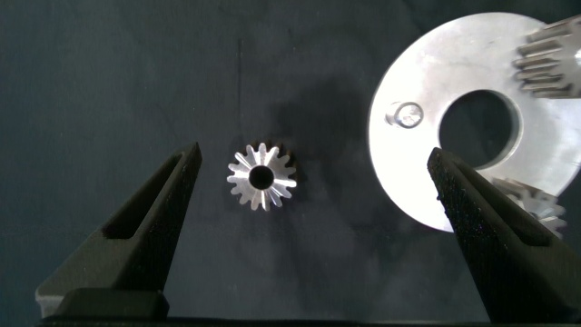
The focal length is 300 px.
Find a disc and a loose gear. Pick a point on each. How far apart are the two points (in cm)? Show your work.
Disc: pixel (409, 173), depth ≈ 18.7 cm
Loose gear: pixel (261, 175), depth ≈ 17.7 cm
Offset across the image ≈ 9.3 cm
Depth offset = 18.7 - 17.7 = 1.0 cm
Distance = sqrt(offset across the image^2 + depth offset^2) = sqrt(9.3^2 + 1.0^2) = 9.4 cm
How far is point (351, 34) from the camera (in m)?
0.18
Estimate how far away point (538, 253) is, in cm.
7.2
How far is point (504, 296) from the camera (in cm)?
7.7
